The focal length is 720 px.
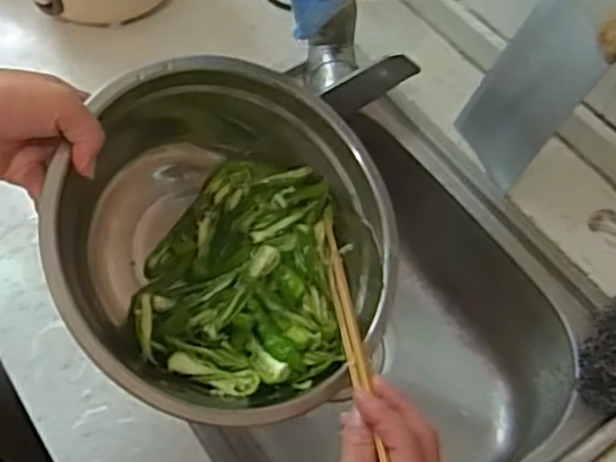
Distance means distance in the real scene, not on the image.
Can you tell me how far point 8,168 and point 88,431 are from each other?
22.7 cm

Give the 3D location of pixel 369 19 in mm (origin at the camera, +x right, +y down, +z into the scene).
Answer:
(67, -232, 794)

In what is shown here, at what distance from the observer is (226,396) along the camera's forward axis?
0.478 metres

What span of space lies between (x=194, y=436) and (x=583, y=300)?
13.54 inches

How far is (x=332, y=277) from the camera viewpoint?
0.533 meters

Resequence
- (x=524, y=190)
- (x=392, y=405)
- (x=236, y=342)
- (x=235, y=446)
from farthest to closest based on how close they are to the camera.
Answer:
(x=524, y=190) → (x=235, y=446) → (x=236, y=342) → (x=392, y=405)

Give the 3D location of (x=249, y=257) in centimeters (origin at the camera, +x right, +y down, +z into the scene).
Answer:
(-4.3, 2.0, 53.0)

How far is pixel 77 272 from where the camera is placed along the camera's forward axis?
1.681 ft

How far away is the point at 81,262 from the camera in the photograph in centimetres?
51.4

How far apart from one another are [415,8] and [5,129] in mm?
505

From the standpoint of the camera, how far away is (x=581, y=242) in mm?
656

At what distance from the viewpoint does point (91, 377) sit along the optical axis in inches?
22.95

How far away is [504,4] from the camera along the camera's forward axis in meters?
0.723

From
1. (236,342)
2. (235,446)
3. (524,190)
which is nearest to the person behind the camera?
(236,342)

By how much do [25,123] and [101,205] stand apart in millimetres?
110

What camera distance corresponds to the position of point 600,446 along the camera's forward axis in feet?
1.835

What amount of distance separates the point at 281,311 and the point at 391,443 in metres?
0.133

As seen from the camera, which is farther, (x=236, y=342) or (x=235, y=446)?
(x=235, y=446)

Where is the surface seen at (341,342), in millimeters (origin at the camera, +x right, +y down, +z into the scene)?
(24, 78, 502)

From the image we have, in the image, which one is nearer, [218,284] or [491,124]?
[218,284]

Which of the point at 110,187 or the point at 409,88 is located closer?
the point at 110,187

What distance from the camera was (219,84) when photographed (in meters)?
0.520

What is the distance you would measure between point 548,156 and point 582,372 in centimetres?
21.5
